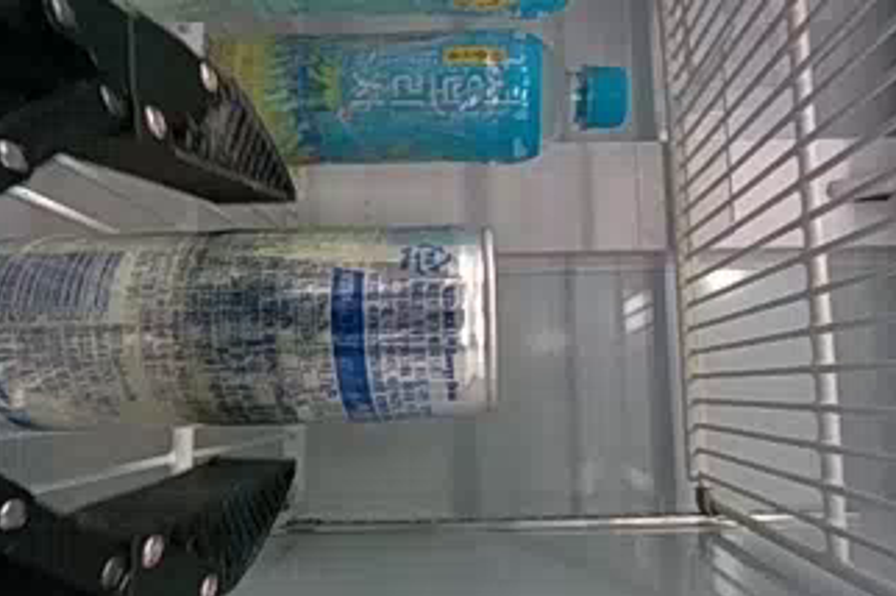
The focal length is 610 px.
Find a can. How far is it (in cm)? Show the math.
Position in the image: (304, 327)
Edges: (241, 231), (245, 423)
Span in the image = sqrt((245 - 241)^2 + (423 - 231)^2) = 192 px
True span: about 4.9 cm
Depth = focal length * true span / span in the image = 610 * 4.9 / 192 = 15.6 cm
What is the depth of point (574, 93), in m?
0.306
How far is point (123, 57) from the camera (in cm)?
11.7
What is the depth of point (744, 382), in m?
0.444
